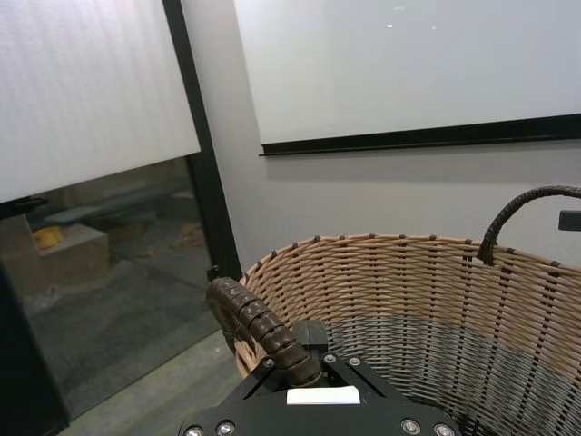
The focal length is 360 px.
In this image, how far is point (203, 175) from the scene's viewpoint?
1896 millimetres

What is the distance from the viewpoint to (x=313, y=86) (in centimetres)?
143.3

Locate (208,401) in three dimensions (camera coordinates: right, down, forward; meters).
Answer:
(-0.347, 0.802, 1.576)

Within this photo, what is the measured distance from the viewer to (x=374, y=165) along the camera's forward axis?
4.401ft

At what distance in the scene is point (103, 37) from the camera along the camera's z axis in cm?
148.0

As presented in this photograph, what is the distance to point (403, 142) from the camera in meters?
1.215

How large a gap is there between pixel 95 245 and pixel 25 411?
723 mm

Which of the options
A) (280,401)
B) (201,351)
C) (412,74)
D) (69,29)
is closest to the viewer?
(280,401)

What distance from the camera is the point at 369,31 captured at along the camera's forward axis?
1181 mm

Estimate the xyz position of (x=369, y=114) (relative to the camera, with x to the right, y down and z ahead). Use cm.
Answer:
(29.8, -38.5, 128.3)

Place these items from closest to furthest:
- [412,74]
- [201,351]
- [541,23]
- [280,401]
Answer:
[280,401] < [541,23] < [412,74] < [201,351]

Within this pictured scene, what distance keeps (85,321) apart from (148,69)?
1.181 m

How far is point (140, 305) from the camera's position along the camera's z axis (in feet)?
5.810

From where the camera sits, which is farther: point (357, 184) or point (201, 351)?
point (201, 351)

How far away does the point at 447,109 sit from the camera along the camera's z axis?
1.075 meters

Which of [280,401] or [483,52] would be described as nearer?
[280,401]

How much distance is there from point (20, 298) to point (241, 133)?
1.214 metres

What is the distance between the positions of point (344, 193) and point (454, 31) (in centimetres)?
69.2

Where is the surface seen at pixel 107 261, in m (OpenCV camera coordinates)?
(-0.827, 0.183, 1.640)

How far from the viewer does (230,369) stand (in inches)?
69.32

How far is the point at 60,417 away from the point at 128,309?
0.519 meters

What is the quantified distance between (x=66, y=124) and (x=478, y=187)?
5.090 feet

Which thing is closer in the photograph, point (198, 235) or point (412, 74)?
point (412, 74)
